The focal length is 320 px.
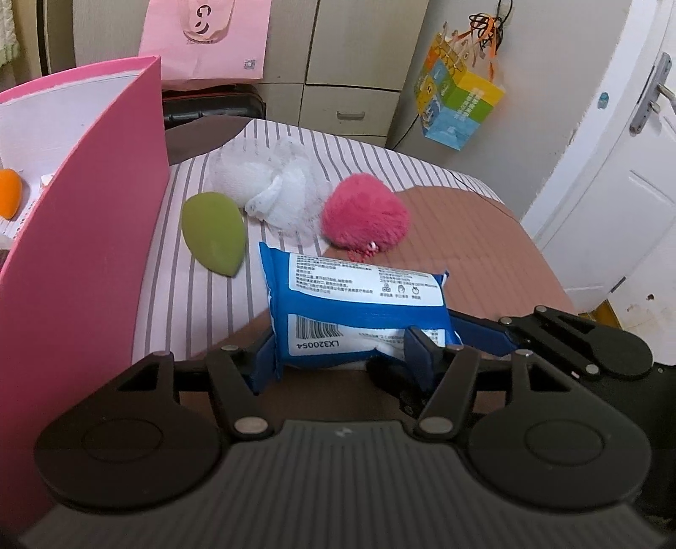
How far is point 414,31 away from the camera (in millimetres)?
794

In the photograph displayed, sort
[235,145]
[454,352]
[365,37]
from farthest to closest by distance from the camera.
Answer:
[365,37] → [235,145] → [454,352]

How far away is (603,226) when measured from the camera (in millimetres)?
650

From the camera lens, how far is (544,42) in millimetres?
425

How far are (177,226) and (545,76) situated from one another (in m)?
0.675

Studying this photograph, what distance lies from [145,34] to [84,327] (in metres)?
0.772

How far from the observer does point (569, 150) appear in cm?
45.0

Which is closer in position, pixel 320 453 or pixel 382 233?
pixel 320 453

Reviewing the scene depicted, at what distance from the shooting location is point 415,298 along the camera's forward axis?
6.69 inches

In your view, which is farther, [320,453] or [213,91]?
[213,91]

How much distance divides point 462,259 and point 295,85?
0.835 meters

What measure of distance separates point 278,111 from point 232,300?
880 millimetres

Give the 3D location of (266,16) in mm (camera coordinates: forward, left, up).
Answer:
(565, 175, 578)

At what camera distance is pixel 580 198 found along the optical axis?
21.74 inches

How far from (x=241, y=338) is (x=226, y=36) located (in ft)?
2.359

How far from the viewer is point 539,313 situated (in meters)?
0.159

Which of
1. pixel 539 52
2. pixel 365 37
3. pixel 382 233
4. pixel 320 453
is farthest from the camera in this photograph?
pixel 365 37

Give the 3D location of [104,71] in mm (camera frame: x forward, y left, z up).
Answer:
(151, 176, 142)

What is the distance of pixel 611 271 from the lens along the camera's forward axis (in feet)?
2.906

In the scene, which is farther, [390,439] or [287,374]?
[287,374]

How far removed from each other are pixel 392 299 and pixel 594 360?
0.381 feet

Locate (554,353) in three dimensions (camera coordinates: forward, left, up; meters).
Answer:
(0.128, -0.107, -0.046)

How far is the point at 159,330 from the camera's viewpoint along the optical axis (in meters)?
0.158
